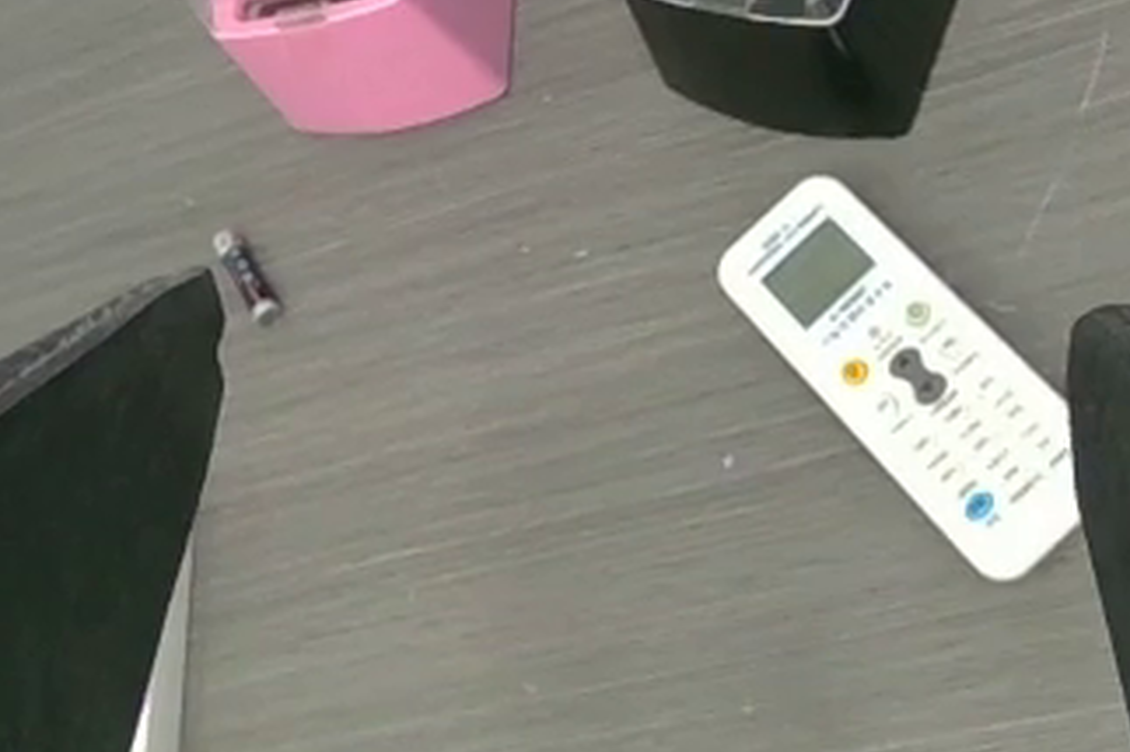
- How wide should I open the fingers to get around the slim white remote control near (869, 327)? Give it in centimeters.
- 4.8 cm
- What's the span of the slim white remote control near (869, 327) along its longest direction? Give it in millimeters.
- 130 mm
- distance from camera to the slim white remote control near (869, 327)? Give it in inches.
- 17.4 in
